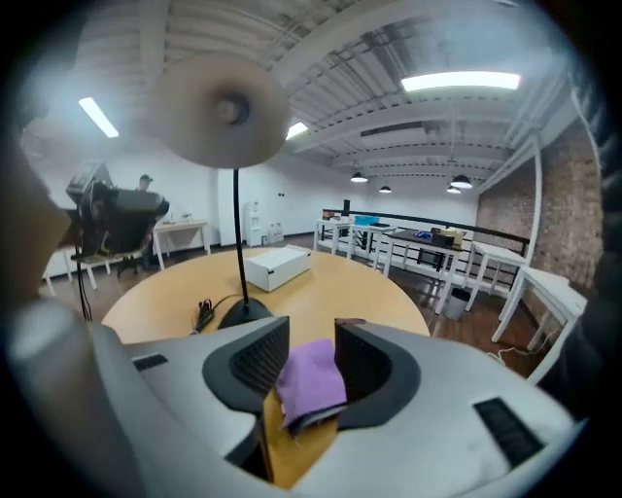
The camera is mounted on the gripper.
<question>I want to know how far the point at <312, 128> is from the camera.
[1] 5.16 m
[2] 2.88 m</question>
<answer>2</answer>
<question>What's the difference between how far the point at <299, 165> is and how far the point at <222, 243> is from the camera?
[1] 0.50 m
[2] 0.95 m
[3] 0.27 m
[4] 0.14 m</question>
<answer>2</answer>
<question>I'd like the distance from the camera to the point at <315, 166>.
[1] 2.44 m
[2] 4.52 m</question>
<answer>2</answer>
<question>I want to know how far the point at <328, 191> is from the camera.
[1] 5.19 m
[2] 10.91 m</question>
<answer>1</answer>
<question>Work out how far the point at <331, 167> is from the point at <312, 128>.
[1] 0.46 m
[2] 1.32 m
[3] 2.24 m
[4] 0.78 m</question>
<answer>3</answer>
<question>In terms of distance to the camera, which is greater: the point at <331, 167> or the point at <227, 209>?
[1] the point at <227, 209>
[2] the point at <331, 167></question>
<answer>2</answer>
<question>how far between the point at <328, 191> and the point at <315, 166>
[1] 1.04 m
[2] 2.15 m
[3] 4.44 m
[4] 9.17 m</question>
<answer>1</answer>
